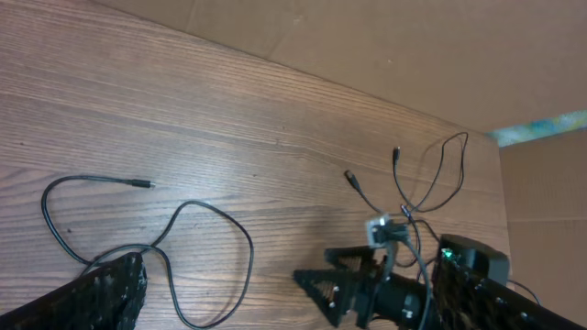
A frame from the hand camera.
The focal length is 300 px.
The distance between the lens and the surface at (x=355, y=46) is 0.508 m.
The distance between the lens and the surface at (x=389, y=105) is 0.687 m.
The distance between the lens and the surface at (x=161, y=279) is 0.407 m.
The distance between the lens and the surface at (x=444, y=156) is 0.746 m.
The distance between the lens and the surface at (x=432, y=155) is 0.726 m.
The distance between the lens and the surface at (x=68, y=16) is 0.415 m.
